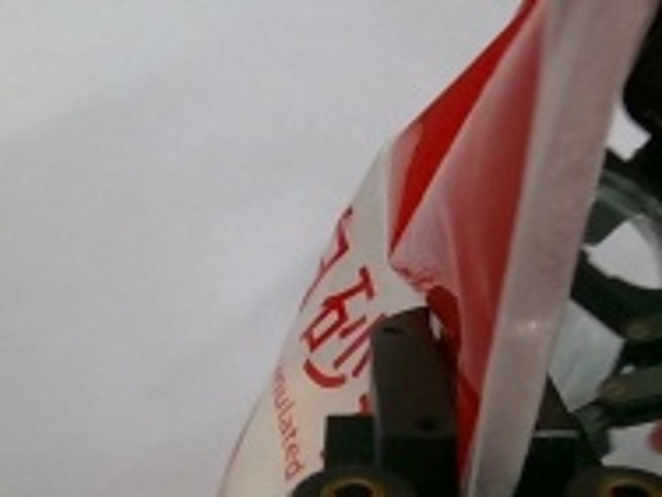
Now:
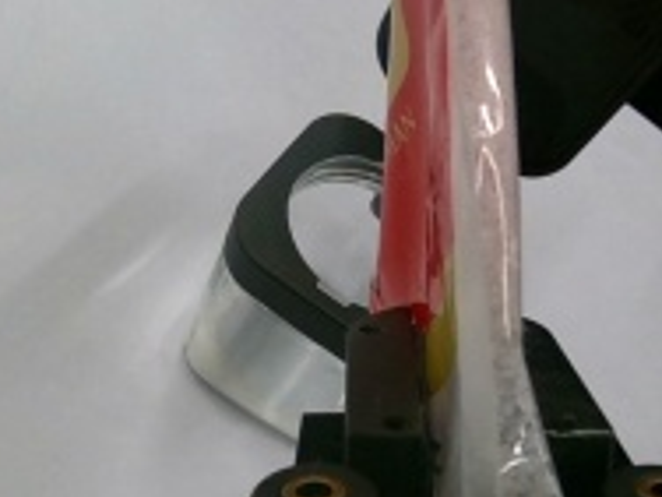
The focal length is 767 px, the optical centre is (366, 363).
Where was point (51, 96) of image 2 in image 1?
[318, 122]
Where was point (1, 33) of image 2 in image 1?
[279, 72]
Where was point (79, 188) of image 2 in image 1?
[343, 194]
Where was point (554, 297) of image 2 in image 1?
out of view
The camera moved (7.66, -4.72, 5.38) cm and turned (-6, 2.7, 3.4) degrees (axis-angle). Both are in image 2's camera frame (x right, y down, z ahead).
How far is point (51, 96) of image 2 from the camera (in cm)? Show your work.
Same point in image 1: (318, 122)
Lens distortion: small
Without the rotation = (318, 122) rotated by (6, -2.7, -3.4) degrees = (262, 34)
Parallax in x = 262 - 51 = 211 px
Pixels from centre = 262 - 366 = -104 px
Depth = (focal length * move right - pixels from centre * move ahead) / parallax = (767 * 7.66 - (-104) * 5.38) / 211 = (5875.22 - (-559.52)) / 211 = 6434.74 / 211 = 30.5 cm
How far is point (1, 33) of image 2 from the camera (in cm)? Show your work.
Same point in image 1: (279, 72)
Lens distortion: small
Without the rotation = (279, 72) rotated by (6, -2.7, -3.4) degrees = (217, -19)
Parallax in x = 217 - 1 = 216 px
Pixels from centre = 217 - 366 = -149 px
Depth = (focal length * move right - pixels from centre * move ahead) / parallax = (767 * 7.66 - (-149) * 5.38) / 216 = (5875.22 - (-801.62)) / 216 = 6676.84 / 216 = 30.9 cm
